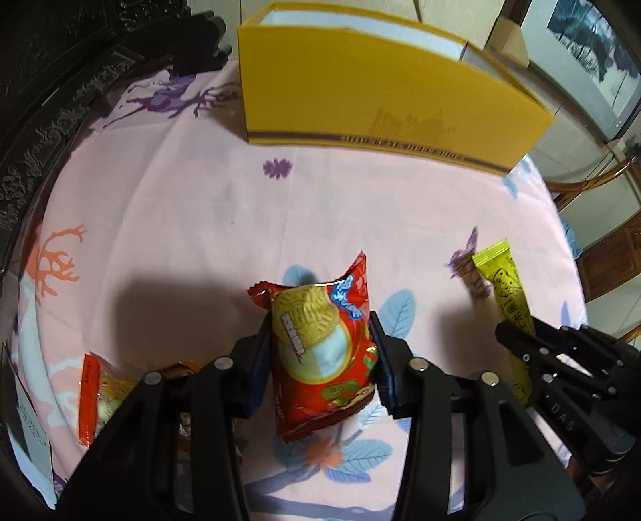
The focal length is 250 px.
What's the distance from my viewpoint to the red biscuit packet at pixel (324, 352) in inches? -> It's about 3.4 inches away.
Tell me the distance from the viewpoint to the yellow bar at pixel (504, 291). Give it in inches. -> The yellow bar at pixel (504, 291) sits about 5.6 inches away.
Figure out whether the spot at pixel (206, 67) or the spot at pixel (434, 303) is nearer the camera. -> The spot at pixel (434, 303) is closer.
Figure out whether the spot at pixel (460, 85) or the spot at pixel (286, 155) is nearer the camera. -> The spot at pixel (460, 85).
